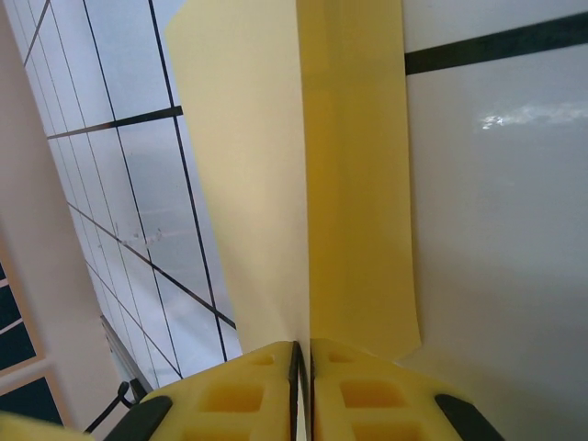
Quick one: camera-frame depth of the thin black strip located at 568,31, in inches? 2.0 inches
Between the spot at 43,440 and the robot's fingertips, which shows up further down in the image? the spot at 43,440
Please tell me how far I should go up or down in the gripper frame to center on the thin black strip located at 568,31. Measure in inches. 2.9 inches up
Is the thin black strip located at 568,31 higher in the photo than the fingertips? yes
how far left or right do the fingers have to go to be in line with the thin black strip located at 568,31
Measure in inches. 1.4 inches to the right
